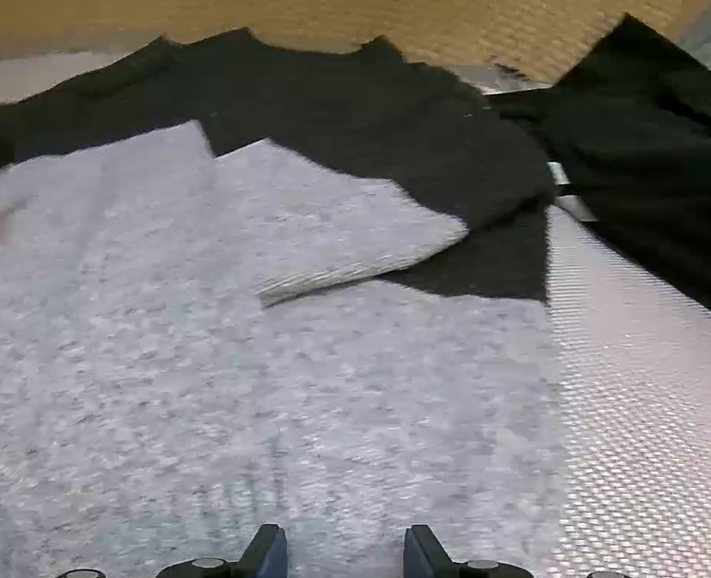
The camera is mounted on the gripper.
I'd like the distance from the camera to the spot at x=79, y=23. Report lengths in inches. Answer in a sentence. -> The range from the camera to the spot at x=79, y=23 is 28.5 in.
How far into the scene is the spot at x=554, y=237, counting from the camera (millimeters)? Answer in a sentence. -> The camera sees the spot at x=554, y=237 at a depth of 381 mm.
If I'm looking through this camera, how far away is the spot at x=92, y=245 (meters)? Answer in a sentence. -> Relative to the camera, the spot at x=92, y=245 sits at a depth of 0.314 m.
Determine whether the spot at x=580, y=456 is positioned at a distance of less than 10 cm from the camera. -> No
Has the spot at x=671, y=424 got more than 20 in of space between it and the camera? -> No
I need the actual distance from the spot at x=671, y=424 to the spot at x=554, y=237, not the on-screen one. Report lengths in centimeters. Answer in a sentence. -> The vector from the spot at x=671, y=424 to the spot at x=554, y=237 has a length of 16.4 cm.
